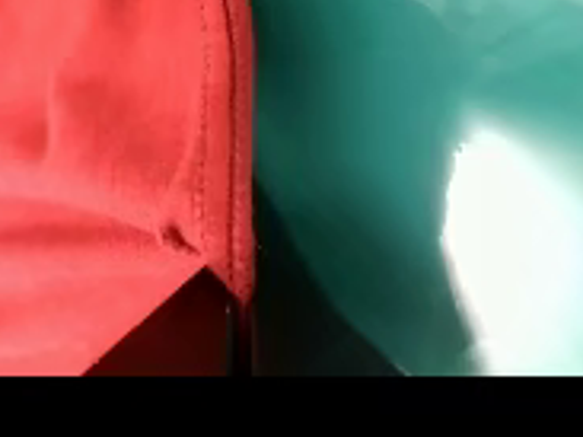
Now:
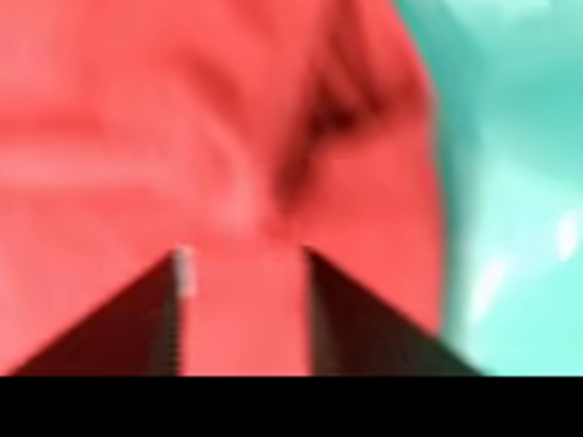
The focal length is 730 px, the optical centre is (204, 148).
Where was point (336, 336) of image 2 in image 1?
on the gripper
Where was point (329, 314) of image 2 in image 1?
on the gripper
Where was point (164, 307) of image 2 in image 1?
on the gripper
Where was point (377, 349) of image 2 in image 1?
on the gripper
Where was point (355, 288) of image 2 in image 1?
on the gripper
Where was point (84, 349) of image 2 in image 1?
on the gripper
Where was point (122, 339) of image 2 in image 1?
on the gripper
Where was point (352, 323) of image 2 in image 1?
on the gripper
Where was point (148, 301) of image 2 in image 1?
on the gripper
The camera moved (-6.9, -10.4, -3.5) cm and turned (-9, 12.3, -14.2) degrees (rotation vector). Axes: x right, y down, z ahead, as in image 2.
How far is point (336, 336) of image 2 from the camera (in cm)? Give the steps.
Same point in image 1: it moves with the camera, so can't triangulate
Depth ≈ 12.5 cm
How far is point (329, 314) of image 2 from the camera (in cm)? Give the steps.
Same point in image 1: it moves with the camera, so can't triangulate
Depth ≈ 13.0 cm
